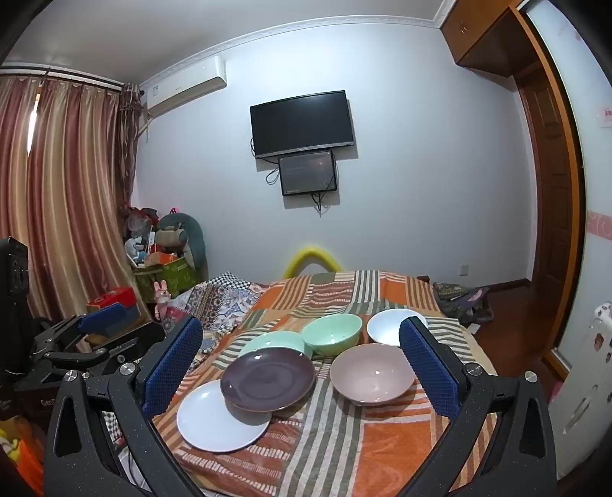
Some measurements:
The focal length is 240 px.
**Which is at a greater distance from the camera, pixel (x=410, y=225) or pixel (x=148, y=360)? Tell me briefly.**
My answer is pixel (x=410, y=225).

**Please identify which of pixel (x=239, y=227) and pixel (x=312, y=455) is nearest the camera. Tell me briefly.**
Looks like pixel (x=312, y=455).

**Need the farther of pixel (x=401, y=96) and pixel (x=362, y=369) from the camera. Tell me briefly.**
It would be pixel (x=401, y=96).

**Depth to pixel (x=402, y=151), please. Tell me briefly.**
Looks like 1.50 m.

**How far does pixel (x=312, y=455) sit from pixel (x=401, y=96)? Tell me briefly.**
About 2.02 m.

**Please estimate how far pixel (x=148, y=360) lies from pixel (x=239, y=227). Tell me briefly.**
Around 1.85 m.

